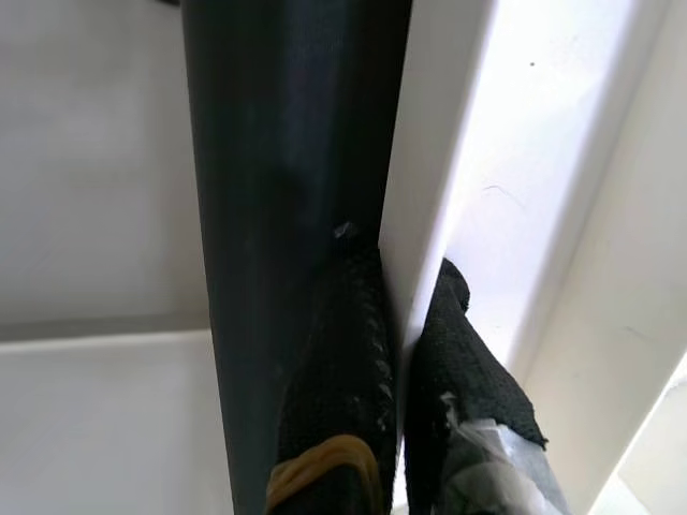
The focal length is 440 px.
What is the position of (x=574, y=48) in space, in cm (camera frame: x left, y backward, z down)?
(-5.3, -9.8, -4.8)

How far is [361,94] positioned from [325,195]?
0.02m

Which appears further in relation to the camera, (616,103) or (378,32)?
(616,103)

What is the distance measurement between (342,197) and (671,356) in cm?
10.5

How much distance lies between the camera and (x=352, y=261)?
0.269 ft

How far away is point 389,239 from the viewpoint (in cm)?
8.0

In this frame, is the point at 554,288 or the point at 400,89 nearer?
the point at 400,89

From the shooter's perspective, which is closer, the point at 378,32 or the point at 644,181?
the point at 378,32

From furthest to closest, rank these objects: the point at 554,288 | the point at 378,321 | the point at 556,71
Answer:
the point at 554,288
the point at 556,71
the point at 378,321

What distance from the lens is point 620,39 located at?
0.10 meters

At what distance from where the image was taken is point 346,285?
0.07 metres

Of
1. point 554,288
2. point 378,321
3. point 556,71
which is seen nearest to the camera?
point 378,321

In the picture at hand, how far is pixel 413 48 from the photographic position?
7.4 cm

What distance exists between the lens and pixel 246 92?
77mm

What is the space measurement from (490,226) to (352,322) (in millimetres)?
66

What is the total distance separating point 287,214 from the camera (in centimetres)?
8.6

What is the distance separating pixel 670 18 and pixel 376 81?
0.265 feet

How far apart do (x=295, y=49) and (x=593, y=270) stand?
111 millimetres

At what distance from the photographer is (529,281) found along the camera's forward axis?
132 mm

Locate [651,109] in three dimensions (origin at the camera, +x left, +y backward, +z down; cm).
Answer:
(-8.0, -11.2, -3.9)

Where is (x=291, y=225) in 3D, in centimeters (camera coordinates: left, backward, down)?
(1.1, -8.8, -0.6)

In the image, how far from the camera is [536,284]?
0.441 ft
